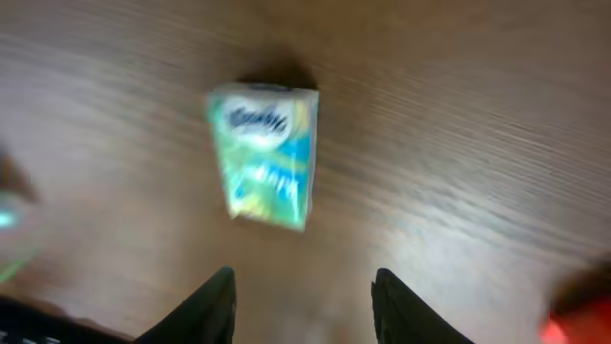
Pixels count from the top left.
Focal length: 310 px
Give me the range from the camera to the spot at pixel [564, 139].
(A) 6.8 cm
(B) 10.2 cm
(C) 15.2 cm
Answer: C
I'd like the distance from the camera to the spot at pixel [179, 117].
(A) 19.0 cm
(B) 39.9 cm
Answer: A
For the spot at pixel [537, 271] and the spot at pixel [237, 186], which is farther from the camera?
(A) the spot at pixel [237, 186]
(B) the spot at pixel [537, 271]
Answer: B
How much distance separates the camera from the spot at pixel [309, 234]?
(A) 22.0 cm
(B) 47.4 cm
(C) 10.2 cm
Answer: A
